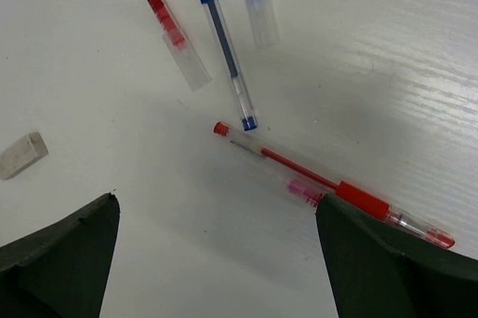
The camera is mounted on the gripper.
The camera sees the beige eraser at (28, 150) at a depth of 29.4 centimeters.
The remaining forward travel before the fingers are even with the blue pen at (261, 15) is 11.9 centimeters.
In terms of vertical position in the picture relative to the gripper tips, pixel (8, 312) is further down.
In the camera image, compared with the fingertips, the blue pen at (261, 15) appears higher.
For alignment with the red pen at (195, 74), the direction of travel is left.
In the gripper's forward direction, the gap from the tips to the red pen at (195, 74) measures 10.9 centimeters.
